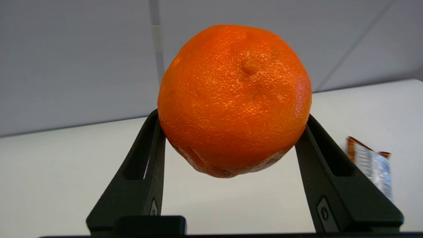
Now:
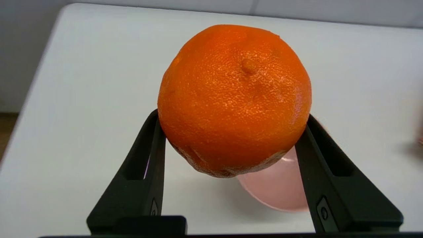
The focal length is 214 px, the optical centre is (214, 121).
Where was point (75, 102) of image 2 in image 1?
out of view
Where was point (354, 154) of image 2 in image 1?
out of view
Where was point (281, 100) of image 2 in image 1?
moved
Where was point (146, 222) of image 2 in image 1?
on the gripper
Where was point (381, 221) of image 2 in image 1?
on the gripper
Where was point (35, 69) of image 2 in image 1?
out of view
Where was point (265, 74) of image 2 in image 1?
moved
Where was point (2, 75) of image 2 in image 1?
out of view
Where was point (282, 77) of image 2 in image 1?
moved
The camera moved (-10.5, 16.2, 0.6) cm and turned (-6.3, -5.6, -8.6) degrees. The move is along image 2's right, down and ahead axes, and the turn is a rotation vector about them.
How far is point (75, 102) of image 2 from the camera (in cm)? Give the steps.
In image 1: out of view, so can't triangulate
Depth ≈ 35.7 cm
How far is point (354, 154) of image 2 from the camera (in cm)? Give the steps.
In image 1: out of view, so can't triangulate
Depth ≈ 37.7 cm
